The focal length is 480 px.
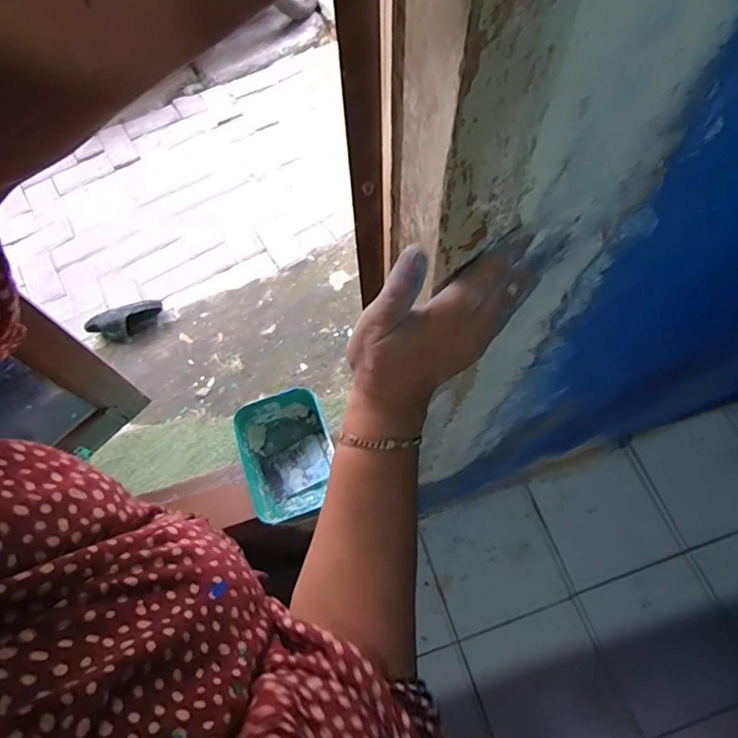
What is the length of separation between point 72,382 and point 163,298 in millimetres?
901

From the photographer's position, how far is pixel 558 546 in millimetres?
1213

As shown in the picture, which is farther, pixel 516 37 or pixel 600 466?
pixel 600 466

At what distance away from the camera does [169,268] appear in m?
1.660

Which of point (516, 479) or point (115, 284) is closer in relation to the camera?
point (516, 479)

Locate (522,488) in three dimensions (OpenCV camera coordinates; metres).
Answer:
(0.404, 0.313, 1.274)

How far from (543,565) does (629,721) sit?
36.6 centimetres

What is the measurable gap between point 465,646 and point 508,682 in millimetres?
117

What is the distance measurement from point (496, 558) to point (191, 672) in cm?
109.3

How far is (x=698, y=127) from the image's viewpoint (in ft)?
0.834

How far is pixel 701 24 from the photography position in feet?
0.651

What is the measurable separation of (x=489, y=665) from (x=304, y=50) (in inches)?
94.07

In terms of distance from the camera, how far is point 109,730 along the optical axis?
0.199 meters

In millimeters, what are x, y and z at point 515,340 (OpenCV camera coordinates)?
(134, -26, 443)

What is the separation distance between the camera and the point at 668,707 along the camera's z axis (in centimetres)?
110.8

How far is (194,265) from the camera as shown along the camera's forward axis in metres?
1.661

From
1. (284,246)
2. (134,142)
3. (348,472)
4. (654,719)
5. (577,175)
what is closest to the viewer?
(577,175)

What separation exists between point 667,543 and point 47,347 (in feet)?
4.631

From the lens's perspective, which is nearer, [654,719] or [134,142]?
[654,719]

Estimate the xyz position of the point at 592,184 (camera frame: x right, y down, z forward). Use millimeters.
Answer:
(125, -103, 271)

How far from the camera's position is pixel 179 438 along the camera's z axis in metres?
1.370

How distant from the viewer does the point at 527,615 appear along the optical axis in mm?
1159

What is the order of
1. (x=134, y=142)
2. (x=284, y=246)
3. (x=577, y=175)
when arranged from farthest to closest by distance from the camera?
(x=134, y=142)
(x=284, y=246)
(x=577, y=175)
